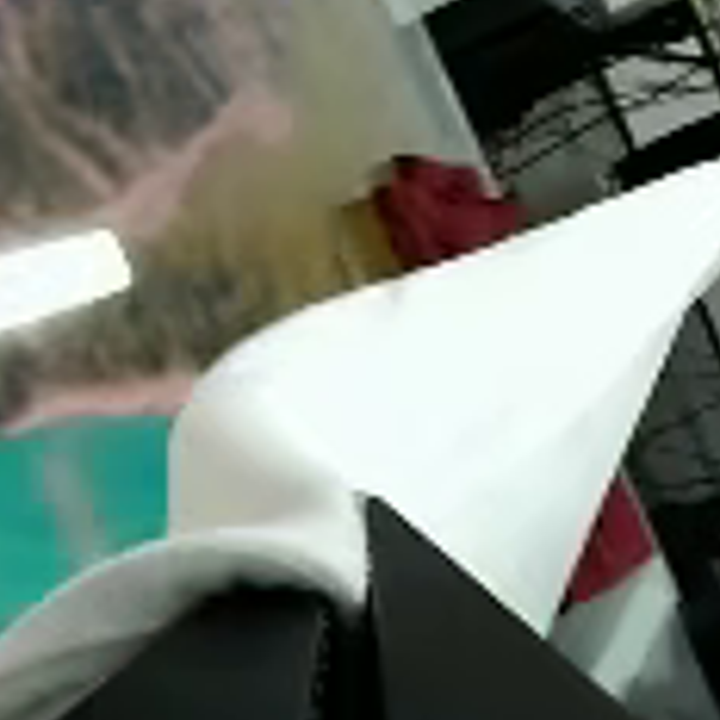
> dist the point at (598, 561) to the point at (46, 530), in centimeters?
around 48.4 centimeters
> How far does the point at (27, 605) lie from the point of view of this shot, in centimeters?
around 61.3 centimeters
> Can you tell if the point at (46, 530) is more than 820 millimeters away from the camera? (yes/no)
no
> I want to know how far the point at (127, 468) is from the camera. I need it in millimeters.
around 702 millimeters
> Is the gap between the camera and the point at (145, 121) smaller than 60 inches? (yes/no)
yes
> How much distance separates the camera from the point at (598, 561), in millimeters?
around 1017 millimeters
